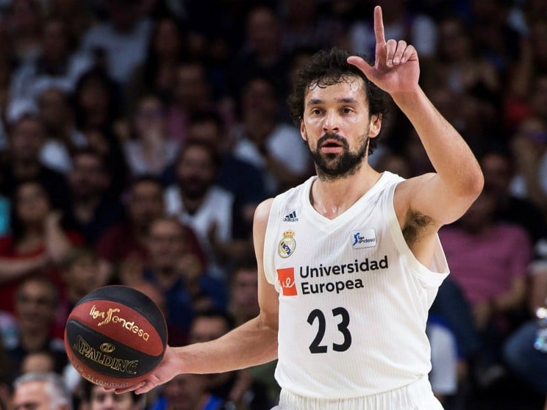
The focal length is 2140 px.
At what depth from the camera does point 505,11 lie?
2153 centimetres

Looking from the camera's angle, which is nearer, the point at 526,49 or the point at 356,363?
the point at 356,363

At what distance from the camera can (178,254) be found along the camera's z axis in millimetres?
17476

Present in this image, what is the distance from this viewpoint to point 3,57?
22.6 m

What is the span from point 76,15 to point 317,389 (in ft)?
48.7

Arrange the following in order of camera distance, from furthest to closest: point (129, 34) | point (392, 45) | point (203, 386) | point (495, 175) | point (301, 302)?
point (129, 34) → point (495, 175) → point (203, 386) → point (301, 302) → point (392, 45)

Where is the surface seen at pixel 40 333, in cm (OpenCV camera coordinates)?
(-185, 102, 1698)

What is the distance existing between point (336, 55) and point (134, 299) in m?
1.43

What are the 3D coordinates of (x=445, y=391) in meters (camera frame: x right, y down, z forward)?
(1.22, 1.32, 15.14)

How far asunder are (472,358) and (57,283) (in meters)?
3.89

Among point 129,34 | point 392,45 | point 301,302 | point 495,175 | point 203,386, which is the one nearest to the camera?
point 392,45

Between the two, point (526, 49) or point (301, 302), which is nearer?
point (301, 302)

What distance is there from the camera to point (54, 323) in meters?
17.4

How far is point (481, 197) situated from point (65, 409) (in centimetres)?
455

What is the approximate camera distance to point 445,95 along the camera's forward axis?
19285 mm

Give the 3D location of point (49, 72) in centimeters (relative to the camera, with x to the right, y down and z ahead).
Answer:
(-236, -140, 2258)

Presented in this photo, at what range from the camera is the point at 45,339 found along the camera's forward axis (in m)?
17.0

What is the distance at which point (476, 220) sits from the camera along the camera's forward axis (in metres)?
17.6

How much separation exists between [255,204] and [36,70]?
15.7 ft

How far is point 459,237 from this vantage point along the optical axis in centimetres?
1780

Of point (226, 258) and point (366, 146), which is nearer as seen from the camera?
point (366, 146)

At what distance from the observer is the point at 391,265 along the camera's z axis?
8988mm

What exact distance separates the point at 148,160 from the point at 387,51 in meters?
13.1
